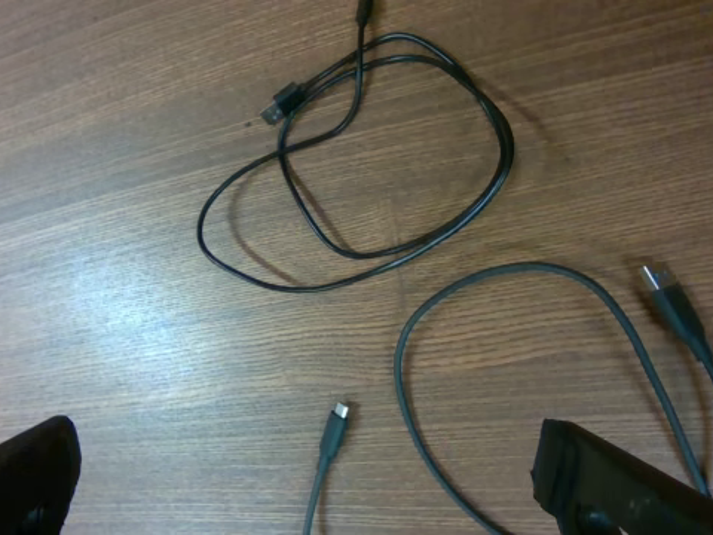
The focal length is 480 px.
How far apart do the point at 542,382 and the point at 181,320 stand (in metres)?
0.216

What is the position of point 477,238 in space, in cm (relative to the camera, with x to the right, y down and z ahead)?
(6.6, -1.6, 27.1)

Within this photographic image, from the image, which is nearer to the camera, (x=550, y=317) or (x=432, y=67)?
(x=550, y=317)

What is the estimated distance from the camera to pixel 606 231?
0.849ft

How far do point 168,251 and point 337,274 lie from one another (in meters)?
0.117

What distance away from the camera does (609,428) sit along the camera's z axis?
0.250 meters

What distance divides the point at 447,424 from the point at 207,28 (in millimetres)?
294

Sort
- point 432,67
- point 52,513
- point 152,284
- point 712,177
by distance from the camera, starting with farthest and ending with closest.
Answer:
1. point 152,284
2. point 432,67
3. point 712,177
4. point 52,513

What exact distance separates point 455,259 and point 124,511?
26.4 cm

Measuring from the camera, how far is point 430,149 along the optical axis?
281mm

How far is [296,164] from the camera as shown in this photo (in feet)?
0.974

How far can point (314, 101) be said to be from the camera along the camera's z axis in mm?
299

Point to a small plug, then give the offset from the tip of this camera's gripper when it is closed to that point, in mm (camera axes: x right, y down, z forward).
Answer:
(275, 109), offset (-42, -133, 200)

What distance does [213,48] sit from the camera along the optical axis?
1.039ft

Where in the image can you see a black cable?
[507, 149]

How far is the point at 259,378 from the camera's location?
0.950 ft

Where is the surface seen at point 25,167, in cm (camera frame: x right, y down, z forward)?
(-25.0, -7.6, 34.2)

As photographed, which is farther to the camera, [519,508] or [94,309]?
[94,309]

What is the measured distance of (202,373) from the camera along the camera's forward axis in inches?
11.71
